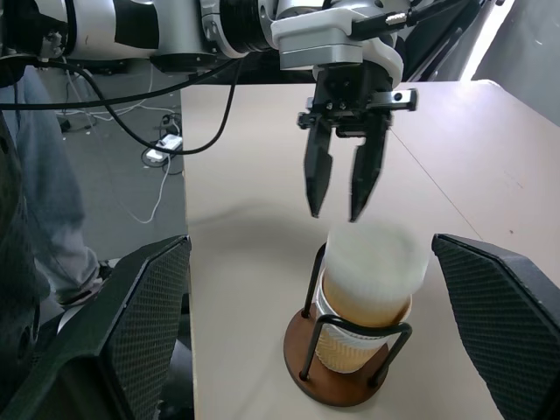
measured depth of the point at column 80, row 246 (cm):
104.0
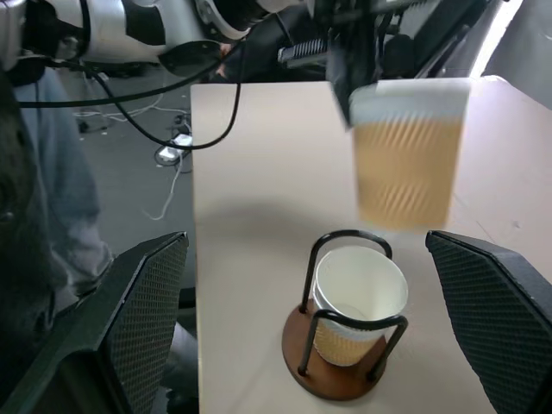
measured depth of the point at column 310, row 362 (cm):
31.5
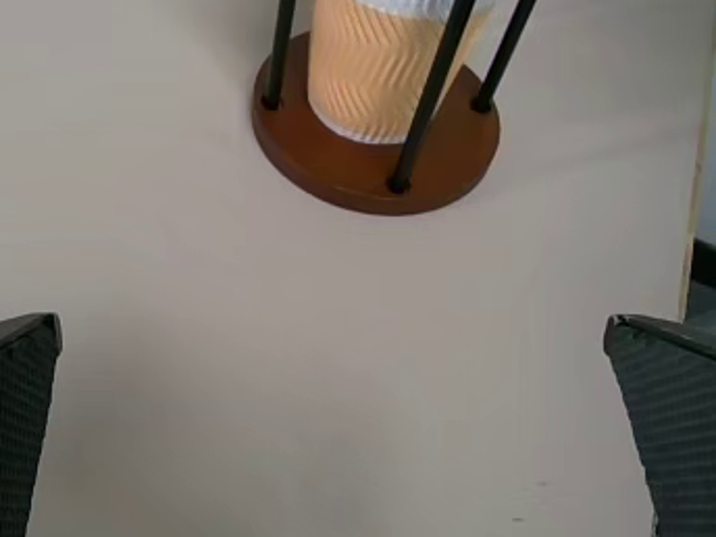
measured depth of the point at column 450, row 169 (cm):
33.2
